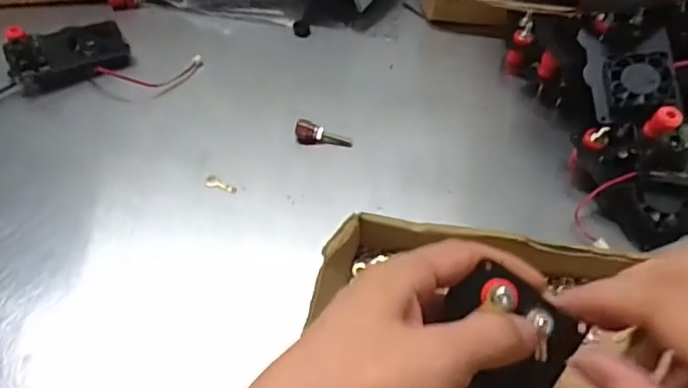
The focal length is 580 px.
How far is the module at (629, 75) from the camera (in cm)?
39.5
